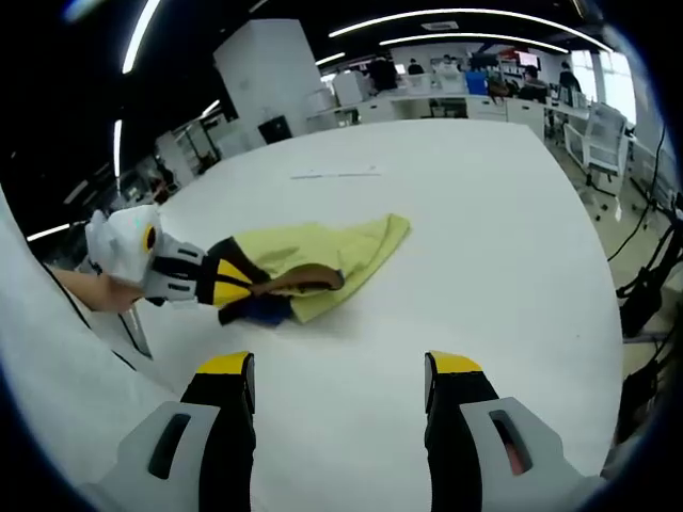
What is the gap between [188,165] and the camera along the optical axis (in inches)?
179.90

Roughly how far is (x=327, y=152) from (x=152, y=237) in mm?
700

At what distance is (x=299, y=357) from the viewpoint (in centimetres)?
21.7

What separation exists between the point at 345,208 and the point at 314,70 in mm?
3630

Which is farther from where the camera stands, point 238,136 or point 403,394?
point 238,136

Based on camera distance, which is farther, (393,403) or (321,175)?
(321,175)

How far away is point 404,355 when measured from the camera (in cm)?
18.7

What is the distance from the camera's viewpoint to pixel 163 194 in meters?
4.182

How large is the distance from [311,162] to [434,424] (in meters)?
0.755

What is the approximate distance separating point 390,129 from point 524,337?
87.6cm

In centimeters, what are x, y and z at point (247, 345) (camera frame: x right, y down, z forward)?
(-11.2, 10.9, 24.7)

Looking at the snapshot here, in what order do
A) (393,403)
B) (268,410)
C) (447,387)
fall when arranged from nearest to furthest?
(447,387), (393,403), (268,410)

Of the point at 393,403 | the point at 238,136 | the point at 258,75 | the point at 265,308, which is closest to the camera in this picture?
the point at 393,403

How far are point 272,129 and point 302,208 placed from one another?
8.648 feet

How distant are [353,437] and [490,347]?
5.65 inches

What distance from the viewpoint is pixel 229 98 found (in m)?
2.690

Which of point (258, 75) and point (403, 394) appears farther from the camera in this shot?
point (258, 75)

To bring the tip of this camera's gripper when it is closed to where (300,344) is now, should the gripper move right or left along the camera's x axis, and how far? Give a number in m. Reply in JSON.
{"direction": "left", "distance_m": 0.052}

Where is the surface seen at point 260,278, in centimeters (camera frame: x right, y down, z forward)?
(-8.8, 2.6, 24.8)

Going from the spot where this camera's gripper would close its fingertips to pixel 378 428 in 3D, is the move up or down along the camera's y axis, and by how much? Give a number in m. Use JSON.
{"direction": "down", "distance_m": 0.085}

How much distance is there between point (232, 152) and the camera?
2.038 meters

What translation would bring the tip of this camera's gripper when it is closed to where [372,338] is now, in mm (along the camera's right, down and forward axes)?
(23, 25, 83)

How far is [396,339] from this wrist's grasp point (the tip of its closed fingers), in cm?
9.0

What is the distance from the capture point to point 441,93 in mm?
1624

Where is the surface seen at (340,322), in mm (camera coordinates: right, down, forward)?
(3, 71, 236)

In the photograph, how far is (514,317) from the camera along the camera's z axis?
0.168 meters

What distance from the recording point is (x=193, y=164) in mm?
4661
